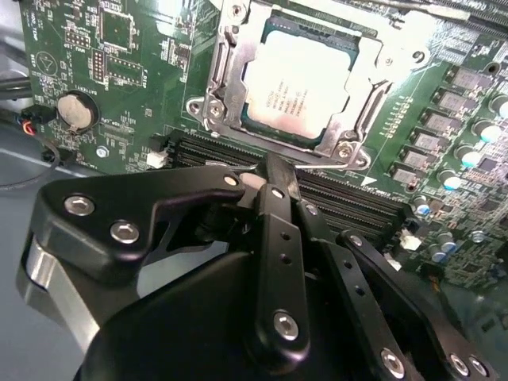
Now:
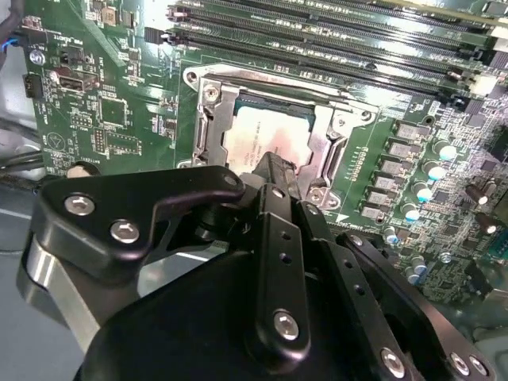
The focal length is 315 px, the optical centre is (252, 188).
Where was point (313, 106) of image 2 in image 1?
[357, 39]
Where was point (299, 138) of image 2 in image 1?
[336, 78]
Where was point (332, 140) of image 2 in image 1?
[374, 85]
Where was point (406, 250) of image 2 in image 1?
[435, 225]
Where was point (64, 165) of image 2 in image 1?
[55, 94]
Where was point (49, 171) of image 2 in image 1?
[37, 100]
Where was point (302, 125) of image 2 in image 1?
[342, 62]
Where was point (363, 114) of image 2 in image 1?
[414, 55]
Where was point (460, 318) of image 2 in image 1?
[481, 305]
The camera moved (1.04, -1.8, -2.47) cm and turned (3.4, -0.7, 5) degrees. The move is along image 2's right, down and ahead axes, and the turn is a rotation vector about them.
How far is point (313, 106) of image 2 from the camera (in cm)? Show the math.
Match in image 1: (357, 39)
Lens distortion: small
With the camera's turn undone = (357, 39) rotated by (-3.4, 0.7, -5) degrees = (346, 52)
Parallax in y = 52 − 106 = -54 px
Pixels from centre = 52 − 188 = -136 px
Depth = (focal length × move down − pixels from centre × move ahead) ÷ parallax = (315 × (-1.8) − (-136) × (-2.47)) ÷ (-54) = (-567 − 335.92) ÷ (-54) = -902.92 ÷ (-54) = 16.7 cm
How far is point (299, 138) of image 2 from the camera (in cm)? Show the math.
Match in image 1: (336, 78)
Lens distortion: small
With the camera's turn undone = (336, 78) rotated by (-3.4, 0.7, -5) degrees = (330, 91)
Parallax in y = 91 − 138 = -47 px
Pixels from centre = 91 − 188 = -97 px
Depth = (focal length × move down − pixels from centre × move ahead) ÷ parallax = (315 × (-1.8) − (-97) × (-2.47)) ÷ (-47) = (-567 − 239.59) ÷ (-47) = -806.59 ÷ (-47) = 17.2 cm
